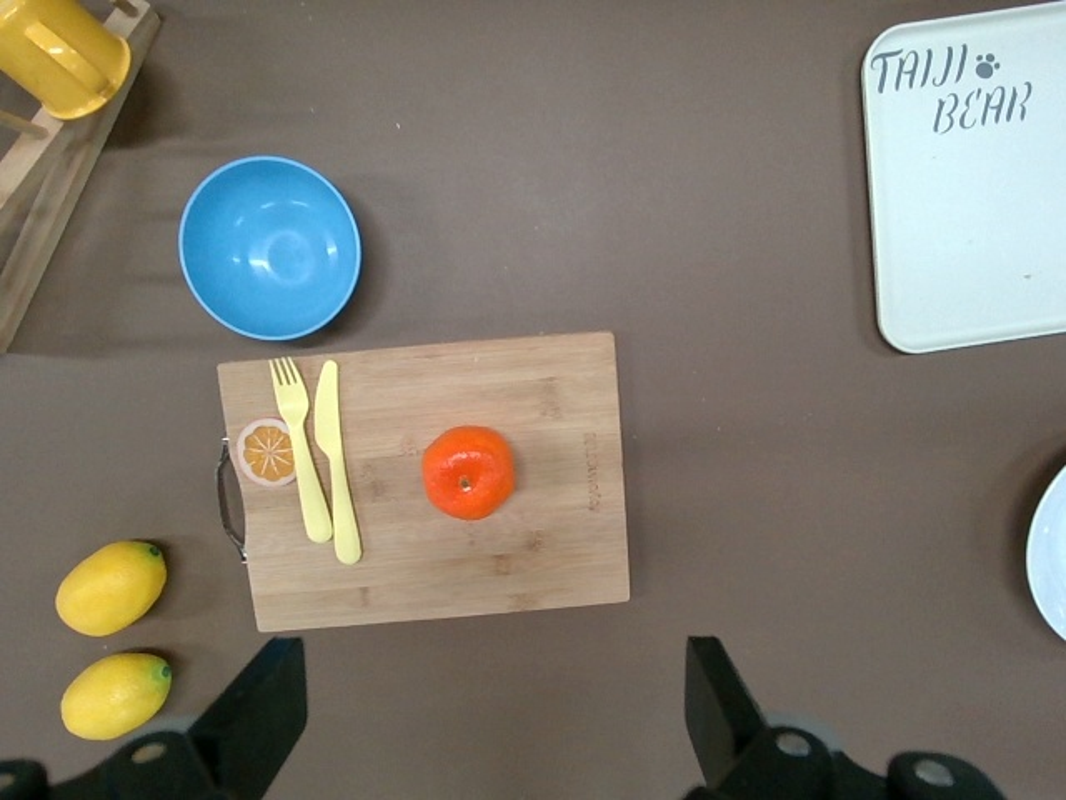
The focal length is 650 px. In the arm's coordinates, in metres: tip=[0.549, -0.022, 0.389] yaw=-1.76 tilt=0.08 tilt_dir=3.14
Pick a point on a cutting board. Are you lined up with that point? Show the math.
Cutting board: at (550, 550)
Where the gripper would land: (519, 404)
Error right in the image ≈ 0.025 m
Error up in the image ≈ -0.129 m
Image right, in the arm's axes = (cos(yaw), sin(yaw)) = (cos(-1.76), sin(-1.76)) = (-0.188, -0.982)
Image up, in the arm's axes = (-sin(yaw), cos(yaw)) = (0.982, -0.188)
Move = error right × image right + error up × image up = 0.025 × (-0.188, -0.982) + (-0.129) × (0.982, -0.188) = (-0.131, 0.000) m
New position = tip + move = (0.549, -0.022) + (-0.131, 0.000) = (0.418, -0.022) m
Distance to move = √((-0.131)² + 0.000²) = 0.131 m
Lined up (within 0.02 m)? 0.131 ≥ 0.02, so no
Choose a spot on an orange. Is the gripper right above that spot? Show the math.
Orange: at (468, 467)
Where the gripper would land: (519, 404)
Error right in the image ≈ -0.037 m
Error up in the image ≈ -0.039 m
Image right, in the arm's axes = (cos(yaw), sin(yaw)) = (cos(-1.76), sin(-1.76)) = (-0.188, -0.982)
Image up, in the arm's axes = (-sin(yaw), cos(yaw)) = (0.982, -0.188)
Move = error right × image right + error up × image up = -0.037 × (-0.188, -0.982) + (-0.039) × (0.982, -0.188) = (-0.031, 0.044) m
New position = tip + move = (0.549, -0.022) + (-0.031, 0.044) = (0.518, 0.022) m
Distance to move = √((-0.031)² + 0.044²) = 0.054 m
Lined up (within 0.02 m)? 0.054 ≥ 0.02, so no
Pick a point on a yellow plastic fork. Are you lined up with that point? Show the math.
Yellow plastic fork: at (290, 392)
Where the gripper would land: (519, 404)
Error right in the image ≈ -0.187 m
Error up in the image ≈ 0.015 m
Image right, in the arm's axes = (cos(yaw), sin(yaw)) = (cos(-1.76), sin(-1.76)) = (-0.188, -0.982)
Image up, in the arm's axes = (-sin(yaw), cos(yaw)) = (0.982, -0.188)
Move = error right × image right + error up × image up = -0.187 × (-0.188, -0.982) + 0.015 × (0.982, -0.188) = (0.050, 0.181) m
New position = tip + move = (0.549, -0.022) + (0.050, 0.181) = (0.599, 0.159) m
Distance to move = √(0.050² + 0.181²) = 0.188 m
Lined up (within 0.02 m)? 0.188 ≥ 0.02, so no
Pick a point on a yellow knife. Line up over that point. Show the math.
Yellow knife: at (327, 395)
Where the gripper would land: (519, 404)
Error right in the image ≈ -0.158 m
Error up in the image ≈ 0.011 m
Image right, in the arm's axes = (cos(yaw), sin(yaw)) = (cos(-1.76), sin(-1.76)) = (-0.188, -0.982)
Image up, in the arm's axes = (-sin(yaw), cos(yaw)) = (0.982, -0.188)
Move = error right × image right + error up × image up = -0.158 × (-0.188, -0.982) + 0.011 × (0.982, -0.188) = (0.041, 0.153) m
New position = tip + move = (0.549, -0.022) + (0.041, 0.153) = (0.590, 0.131) m
Distance to move = √(0.041² + 0.153²) = 0.158 m
Lined up before the move (within 0.02 m)? 0.158 ≥ 0.02, so no
